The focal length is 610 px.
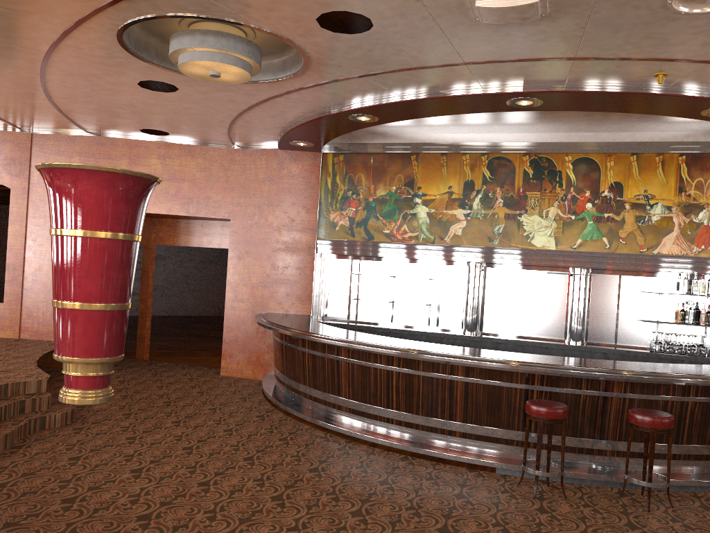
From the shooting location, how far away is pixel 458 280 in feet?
29.5

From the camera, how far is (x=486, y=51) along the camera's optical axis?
16.4 ft

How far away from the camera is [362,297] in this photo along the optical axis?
945 centimetres

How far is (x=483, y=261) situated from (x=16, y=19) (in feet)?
20.2

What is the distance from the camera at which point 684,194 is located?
7.91m

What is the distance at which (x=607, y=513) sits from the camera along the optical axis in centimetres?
479

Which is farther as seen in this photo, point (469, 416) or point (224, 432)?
point (224, 432)

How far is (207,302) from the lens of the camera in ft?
68.2

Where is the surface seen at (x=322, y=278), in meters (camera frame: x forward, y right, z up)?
(9.66, -0.51, -0.06)

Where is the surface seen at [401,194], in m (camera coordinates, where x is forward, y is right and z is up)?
(9.08, 0.68, 1.19)

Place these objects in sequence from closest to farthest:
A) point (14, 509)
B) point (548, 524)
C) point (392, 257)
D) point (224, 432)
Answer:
point (14, 509), point (548, 524), point (224, 432), point (392, 257)

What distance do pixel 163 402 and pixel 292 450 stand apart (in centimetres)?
243

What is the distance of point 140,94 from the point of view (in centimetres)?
700

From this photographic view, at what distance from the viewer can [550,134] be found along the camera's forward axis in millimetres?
8366

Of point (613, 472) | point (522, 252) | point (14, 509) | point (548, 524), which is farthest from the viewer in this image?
point (522, 252)

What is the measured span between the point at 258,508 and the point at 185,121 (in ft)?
18.1

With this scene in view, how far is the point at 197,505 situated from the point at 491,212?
5.81 meters

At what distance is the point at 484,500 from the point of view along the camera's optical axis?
4.90 meters

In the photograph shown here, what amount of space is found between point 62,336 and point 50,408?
5.11 meters

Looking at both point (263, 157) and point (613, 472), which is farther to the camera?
point (263, 157)

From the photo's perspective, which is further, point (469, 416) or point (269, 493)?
point (469, 416)

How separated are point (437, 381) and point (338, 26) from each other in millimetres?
3388

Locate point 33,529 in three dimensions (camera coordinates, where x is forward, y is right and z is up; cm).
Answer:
(388, -203, -160)
